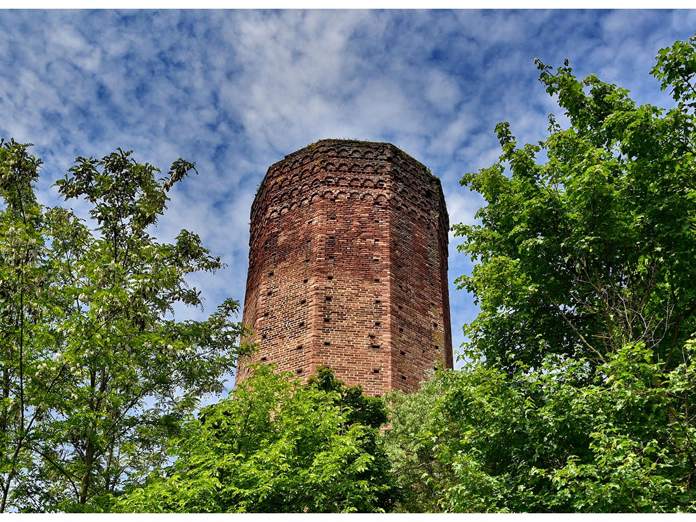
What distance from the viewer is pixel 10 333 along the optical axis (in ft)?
30.6

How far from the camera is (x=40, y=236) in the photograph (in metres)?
10.2

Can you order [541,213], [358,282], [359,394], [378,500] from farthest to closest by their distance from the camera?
[358,282]
[359,394]
[378,500]
[541,213]

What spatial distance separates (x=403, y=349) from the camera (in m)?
19.7

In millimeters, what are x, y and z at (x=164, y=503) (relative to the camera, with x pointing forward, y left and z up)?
(9163, 2621, -3476)

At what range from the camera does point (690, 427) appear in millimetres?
7628

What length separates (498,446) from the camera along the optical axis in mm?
8798

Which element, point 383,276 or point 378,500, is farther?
point 383,276

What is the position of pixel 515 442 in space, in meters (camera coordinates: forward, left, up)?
(8.71, -2.33, -2.52)

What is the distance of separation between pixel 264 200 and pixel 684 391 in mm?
18083

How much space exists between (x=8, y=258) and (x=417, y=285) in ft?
46.3

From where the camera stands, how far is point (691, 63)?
8.85 m

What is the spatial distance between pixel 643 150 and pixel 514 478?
5.06 meters

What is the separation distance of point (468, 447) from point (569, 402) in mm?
2129

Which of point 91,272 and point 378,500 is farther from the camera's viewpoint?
point 378,500

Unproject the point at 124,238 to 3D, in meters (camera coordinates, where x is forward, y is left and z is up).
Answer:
(11.47, 3.98, 0.41)

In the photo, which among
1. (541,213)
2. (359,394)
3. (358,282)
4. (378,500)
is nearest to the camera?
(541,213)

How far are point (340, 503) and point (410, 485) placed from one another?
3.27 metres

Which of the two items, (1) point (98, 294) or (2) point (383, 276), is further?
(2) point (383, 276)

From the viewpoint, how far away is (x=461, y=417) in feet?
30.9

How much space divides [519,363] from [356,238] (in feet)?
41.6

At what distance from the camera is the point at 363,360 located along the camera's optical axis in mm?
18962

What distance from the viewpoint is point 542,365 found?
30.7 feet
